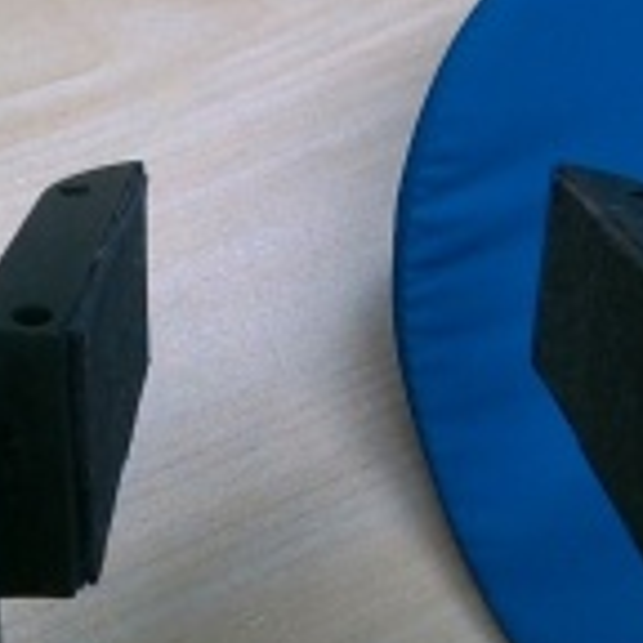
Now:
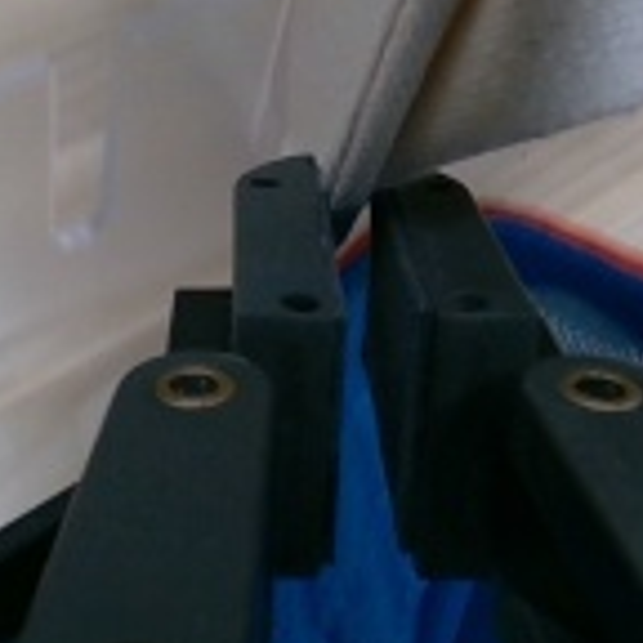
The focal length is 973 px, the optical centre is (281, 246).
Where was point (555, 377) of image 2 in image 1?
on the gripper
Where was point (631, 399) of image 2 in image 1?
on the gripper
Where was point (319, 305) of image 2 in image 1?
on the gripper
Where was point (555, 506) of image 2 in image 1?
on the gripper
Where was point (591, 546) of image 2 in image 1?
on the gripper
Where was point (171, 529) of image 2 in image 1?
on the gripper
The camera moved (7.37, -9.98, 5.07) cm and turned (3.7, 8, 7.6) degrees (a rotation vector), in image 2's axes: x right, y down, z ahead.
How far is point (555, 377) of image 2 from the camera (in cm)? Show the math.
In image 1: it moves with the camera, so can't triangulate
Depth ≈ 7.9 cm
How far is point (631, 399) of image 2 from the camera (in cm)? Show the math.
In image 1: it moves with the camera, so can't triangulate
Depth ≈ 7.5 cm
